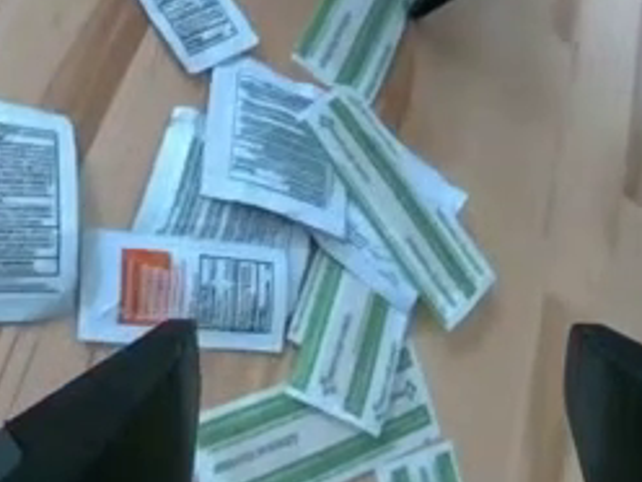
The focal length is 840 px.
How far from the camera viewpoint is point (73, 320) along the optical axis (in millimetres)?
226

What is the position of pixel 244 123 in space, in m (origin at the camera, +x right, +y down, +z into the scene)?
(-0.024, -0.038, 0.268)

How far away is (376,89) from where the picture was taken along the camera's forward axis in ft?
1.02

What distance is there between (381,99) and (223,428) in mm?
137

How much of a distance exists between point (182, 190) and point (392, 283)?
0.08 metres

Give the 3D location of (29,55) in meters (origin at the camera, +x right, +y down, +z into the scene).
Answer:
(-0.083, -0.053, 0.239)

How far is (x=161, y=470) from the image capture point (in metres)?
0.09

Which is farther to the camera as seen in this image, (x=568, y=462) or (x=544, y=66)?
(x=544, y=66)

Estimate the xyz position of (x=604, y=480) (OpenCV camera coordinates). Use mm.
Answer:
(32, 27, 94)

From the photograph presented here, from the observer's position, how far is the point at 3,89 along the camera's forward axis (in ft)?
0.76

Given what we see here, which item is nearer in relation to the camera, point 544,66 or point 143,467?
point 143,467

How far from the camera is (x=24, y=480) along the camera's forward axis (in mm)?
65

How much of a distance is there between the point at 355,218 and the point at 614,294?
139 millimetres

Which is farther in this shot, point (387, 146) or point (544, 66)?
point (544, 66)

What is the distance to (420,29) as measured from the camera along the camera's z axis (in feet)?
1.10

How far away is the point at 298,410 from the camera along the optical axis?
0.26m

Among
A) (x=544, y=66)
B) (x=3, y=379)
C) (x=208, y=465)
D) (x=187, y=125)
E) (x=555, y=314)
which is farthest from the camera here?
(x=544, y=66)

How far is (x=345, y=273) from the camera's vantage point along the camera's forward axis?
0.28 metres

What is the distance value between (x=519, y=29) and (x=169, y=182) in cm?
19.5

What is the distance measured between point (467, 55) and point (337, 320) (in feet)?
0.46

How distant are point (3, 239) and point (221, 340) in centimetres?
6.8

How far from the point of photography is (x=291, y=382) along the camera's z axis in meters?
0.26

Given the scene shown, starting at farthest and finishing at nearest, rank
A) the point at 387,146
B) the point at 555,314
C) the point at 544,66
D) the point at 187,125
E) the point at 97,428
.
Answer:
the point at 544,66
the point at 555,314
the point at 387,146
the point at 187,125
the point at 97,428
